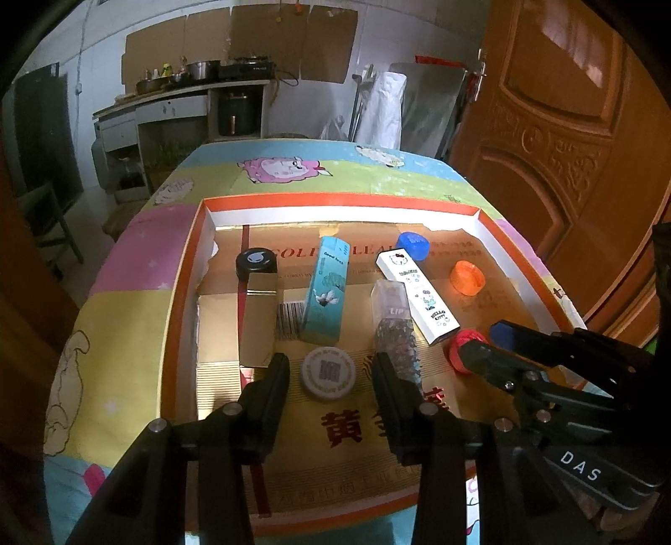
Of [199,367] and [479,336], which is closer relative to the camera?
[199,367]

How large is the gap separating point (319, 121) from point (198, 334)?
197.5cm

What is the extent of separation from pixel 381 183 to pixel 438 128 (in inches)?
45.08

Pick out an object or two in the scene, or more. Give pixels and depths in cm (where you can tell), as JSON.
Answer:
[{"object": "white cap", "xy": [329, 373], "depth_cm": 12.8}, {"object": "wooden door", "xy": [557, 138]}, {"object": "cartoon-print cloth", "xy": [293, 167], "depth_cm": 33.3}, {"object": "blue cap", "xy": [413, 245], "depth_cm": 21.2}, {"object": "orange cap", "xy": [467, 277], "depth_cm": 19.2}, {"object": "teal box", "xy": [327, 289], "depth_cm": 15.9}]

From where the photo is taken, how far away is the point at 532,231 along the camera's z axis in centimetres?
52.9

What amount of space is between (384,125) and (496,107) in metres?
0.649

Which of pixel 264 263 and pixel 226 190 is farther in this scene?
pixel 226 190

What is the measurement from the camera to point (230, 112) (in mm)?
1172

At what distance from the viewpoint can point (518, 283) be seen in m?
0.215

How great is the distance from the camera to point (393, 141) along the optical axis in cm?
116.4

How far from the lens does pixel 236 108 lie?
1.163 meters

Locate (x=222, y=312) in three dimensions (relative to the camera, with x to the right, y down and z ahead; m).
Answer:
(-0.069, 0.012, 0.152)

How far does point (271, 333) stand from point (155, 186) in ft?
6.047

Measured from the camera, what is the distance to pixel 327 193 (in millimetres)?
216

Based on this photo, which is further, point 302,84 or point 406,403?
point 302,84

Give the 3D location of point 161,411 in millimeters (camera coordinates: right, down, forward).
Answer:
(-73, 51, 84)

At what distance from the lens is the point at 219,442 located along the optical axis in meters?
0.061

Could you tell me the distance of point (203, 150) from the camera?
14.78 inches
